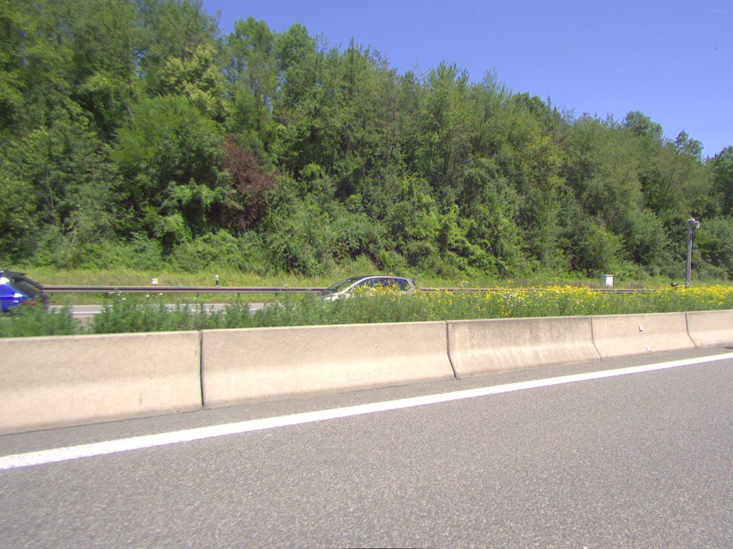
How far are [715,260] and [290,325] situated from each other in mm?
81667

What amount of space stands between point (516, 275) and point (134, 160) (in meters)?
29.9

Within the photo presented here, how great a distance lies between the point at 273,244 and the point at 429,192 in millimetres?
23577

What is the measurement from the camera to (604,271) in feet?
150

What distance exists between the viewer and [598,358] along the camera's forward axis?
26.9 feet

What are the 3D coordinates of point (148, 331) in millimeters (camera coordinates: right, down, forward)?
(-2331, 594, 4924)

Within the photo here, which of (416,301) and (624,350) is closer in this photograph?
(416,301)

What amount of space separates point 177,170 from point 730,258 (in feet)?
255

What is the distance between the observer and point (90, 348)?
15.3 feet

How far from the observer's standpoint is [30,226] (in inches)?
1036

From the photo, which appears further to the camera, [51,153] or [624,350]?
[51,153]

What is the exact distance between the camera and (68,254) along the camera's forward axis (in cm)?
2686

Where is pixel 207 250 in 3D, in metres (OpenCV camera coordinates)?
(-10.76, -1.60, 31.13)

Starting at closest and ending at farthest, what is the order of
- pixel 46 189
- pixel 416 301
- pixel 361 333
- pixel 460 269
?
pixel 361 333 → pixel 416 301 → pixel 46 189 → pixel 460 269

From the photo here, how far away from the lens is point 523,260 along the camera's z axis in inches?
1805

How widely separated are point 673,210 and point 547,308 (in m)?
69.0

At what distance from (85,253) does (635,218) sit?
197 feet

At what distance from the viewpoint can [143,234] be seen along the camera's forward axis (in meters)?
30.5

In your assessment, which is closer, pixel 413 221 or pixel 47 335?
pixel 47 335

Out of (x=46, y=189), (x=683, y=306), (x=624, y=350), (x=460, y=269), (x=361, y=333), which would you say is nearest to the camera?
(x=361, y=333)

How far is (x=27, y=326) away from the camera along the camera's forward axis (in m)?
5.40

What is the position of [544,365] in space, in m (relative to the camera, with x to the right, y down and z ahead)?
(3.02, 1.48, 7.52)

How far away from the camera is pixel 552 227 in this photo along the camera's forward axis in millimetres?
53026
